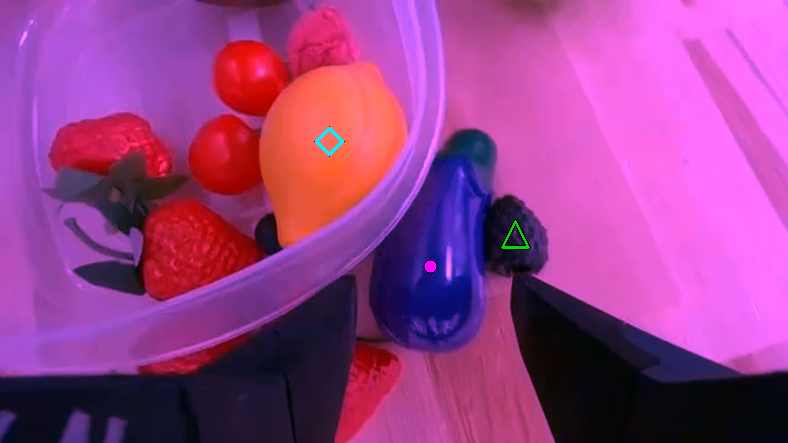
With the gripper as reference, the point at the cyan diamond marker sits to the left.
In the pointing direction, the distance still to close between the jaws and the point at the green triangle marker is 1.5 centimetres.
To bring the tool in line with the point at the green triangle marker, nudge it right.
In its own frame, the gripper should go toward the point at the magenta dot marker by 0.2 centimetres to the left and 0.4 centimetres up.
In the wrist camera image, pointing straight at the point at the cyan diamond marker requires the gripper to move up.
